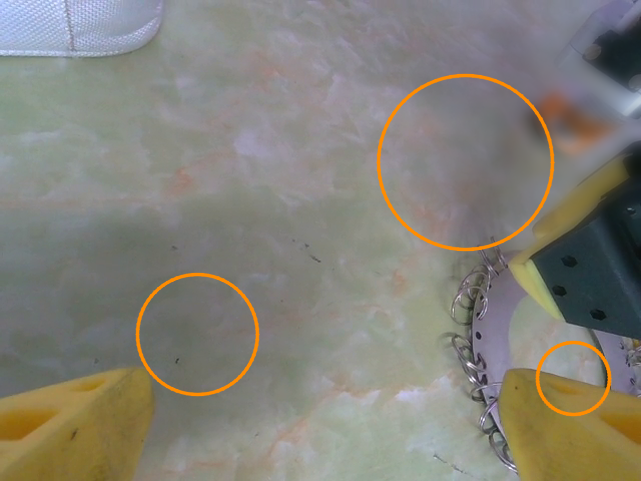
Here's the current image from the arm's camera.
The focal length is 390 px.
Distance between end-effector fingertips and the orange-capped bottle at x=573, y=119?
312 millimeters
